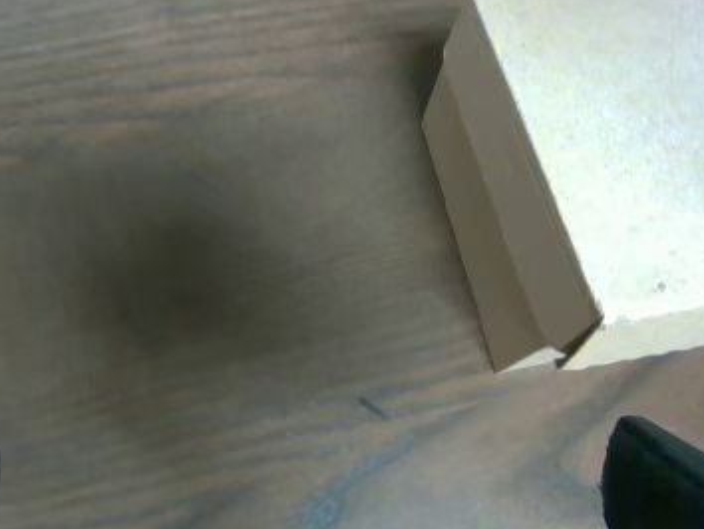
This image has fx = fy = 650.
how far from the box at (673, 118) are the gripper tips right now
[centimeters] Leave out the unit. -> 20
